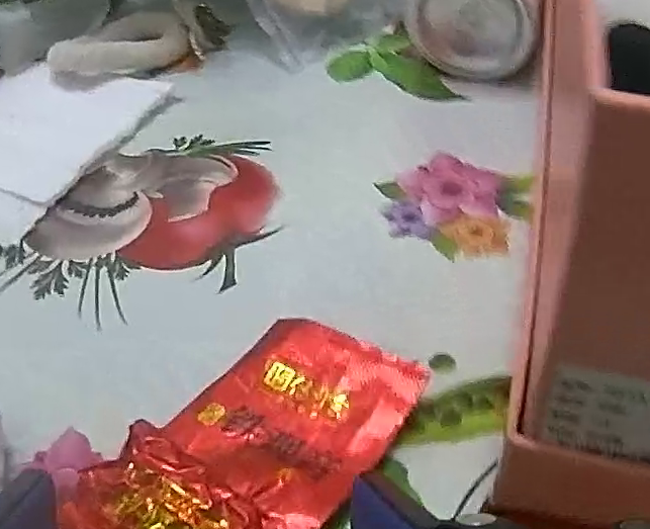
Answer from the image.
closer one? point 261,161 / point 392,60 Point 261,161
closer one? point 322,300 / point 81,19 Point 322,300
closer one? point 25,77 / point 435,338 Point 435,338
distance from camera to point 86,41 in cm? 35.7 centimetres
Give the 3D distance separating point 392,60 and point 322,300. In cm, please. 15.6 centimetres
